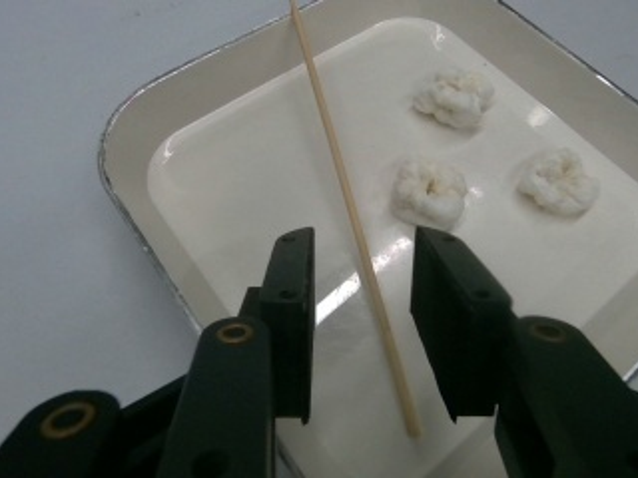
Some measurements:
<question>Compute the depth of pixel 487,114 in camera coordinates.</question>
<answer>It's 15.6 cm away.</answer>
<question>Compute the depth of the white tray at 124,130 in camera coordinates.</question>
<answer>It's 13.3 cm away.</answer>
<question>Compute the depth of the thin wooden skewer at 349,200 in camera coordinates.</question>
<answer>It's 14.0 cm away.</answer>
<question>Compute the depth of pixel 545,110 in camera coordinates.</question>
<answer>It's 15.8 cm away.</answer>
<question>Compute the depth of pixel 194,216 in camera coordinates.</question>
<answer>It's 13.7 cm away.</answer>
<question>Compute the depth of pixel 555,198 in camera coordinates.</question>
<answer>It's 13.3 cm away.</answer>
